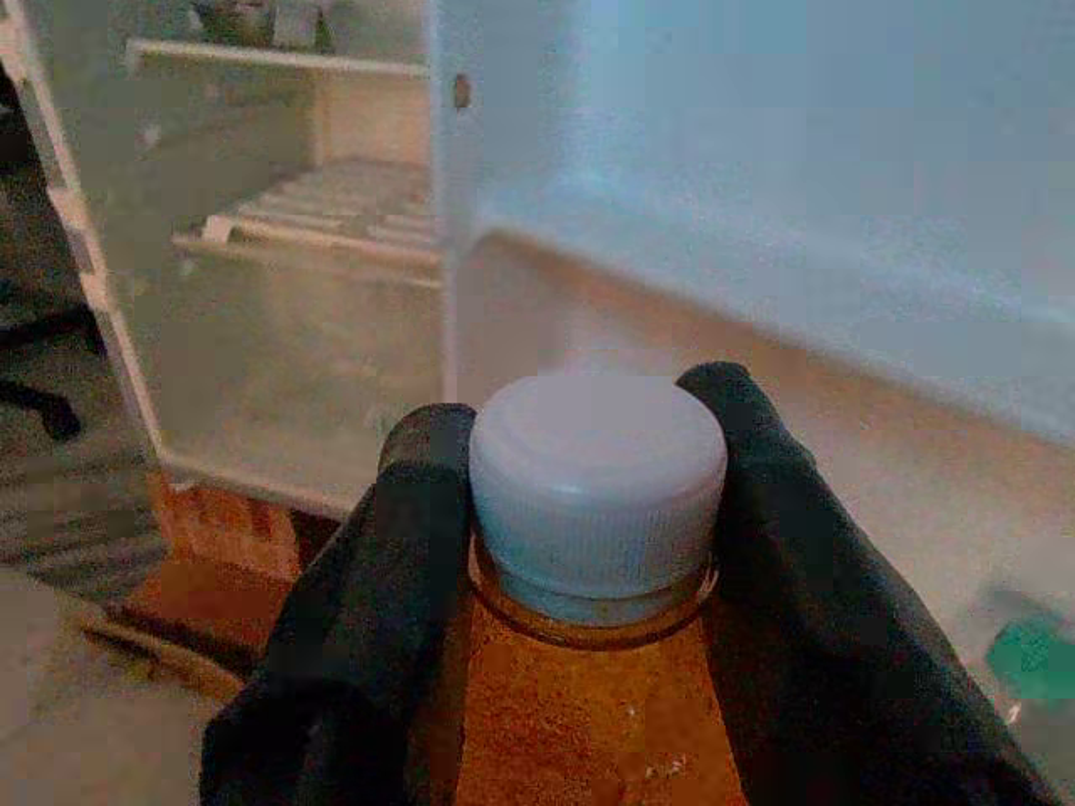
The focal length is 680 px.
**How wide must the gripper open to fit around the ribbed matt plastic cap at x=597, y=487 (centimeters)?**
That'd be about 2.6 cm.

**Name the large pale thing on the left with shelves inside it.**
An open refrigerator

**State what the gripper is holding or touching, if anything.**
An amber bottle with a white cap

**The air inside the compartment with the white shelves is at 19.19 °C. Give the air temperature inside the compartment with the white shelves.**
19.19 °C

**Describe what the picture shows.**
Two black gripper fingers hold an amber bottle by its white ribbed cap in front of an open, mostly empty refrigerator.

